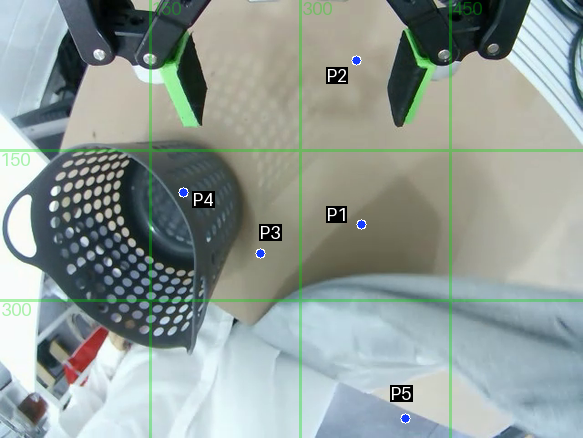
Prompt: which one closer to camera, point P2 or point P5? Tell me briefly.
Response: The nearer one is point P2.

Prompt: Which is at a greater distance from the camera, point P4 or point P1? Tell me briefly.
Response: Point P1 is the farther one.

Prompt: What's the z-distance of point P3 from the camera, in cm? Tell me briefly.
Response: Approximately 50.7 centimeters.

